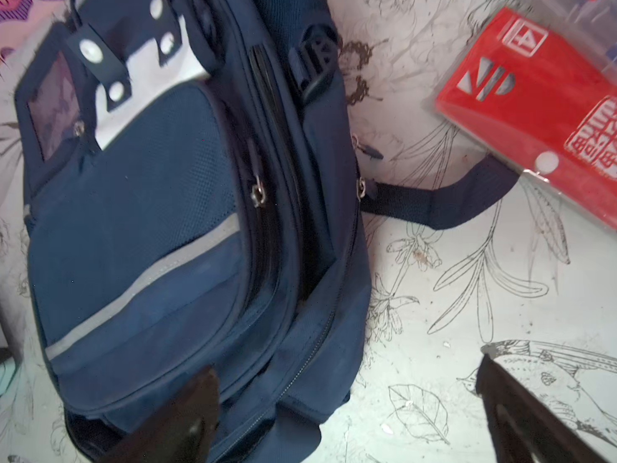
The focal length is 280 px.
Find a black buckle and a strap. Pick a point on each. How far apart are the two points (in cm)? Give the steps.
Black buckle: at (312, 58), depth ≈ 18.4 cm
Strap: at (432, 203), depth ≈ 18.2 cm
Offset in the image plane ≈ 11.7 cm
Depth offset = 18.4 - 18.2 = 0.2 cm
Total distance = sqrt(offset in the image plane^2 + depth offset^2) = sqrt(11.7^2 + 0.2^2) = 11.7 cm
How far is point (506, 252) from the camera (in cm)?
19.0
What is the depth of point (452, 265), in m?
0.201
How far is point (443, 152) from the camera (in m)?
0.208
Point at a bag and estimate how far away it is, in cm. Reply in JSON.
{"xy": [195, 186], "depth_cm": 16.9}
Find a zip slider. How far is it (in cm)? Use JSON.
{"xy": [256, 192], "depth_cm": 15.6}
